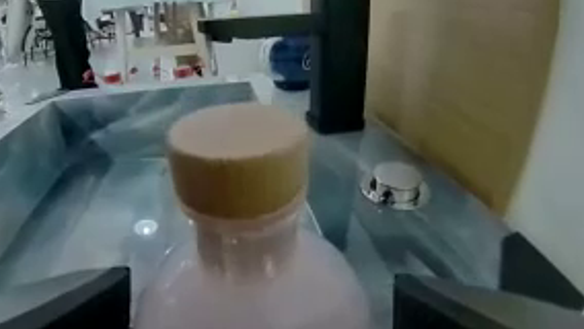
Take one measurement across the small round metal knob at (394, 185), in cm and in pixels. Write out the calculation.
True span ~ 4.3 cm
Endpoints: (362, 185), (424, 185)
Span in the image = 424 - 362 = 62 px
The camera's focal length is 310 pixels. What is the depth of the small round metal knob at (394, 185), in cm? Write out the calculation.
Depth = focal length * true span / span in the image = 310 * 4.3 / 62 = 21.5 cm
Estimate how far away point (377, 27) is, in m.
0.353
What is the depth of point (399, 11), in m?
0.303
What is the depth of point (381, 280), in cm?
14.1
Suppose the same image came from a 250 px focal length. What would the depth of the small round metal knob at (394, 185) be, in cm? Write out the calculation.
Depth = focal length * true span / span in the image = 250 * 4.3 / 62 = 17.3 cm
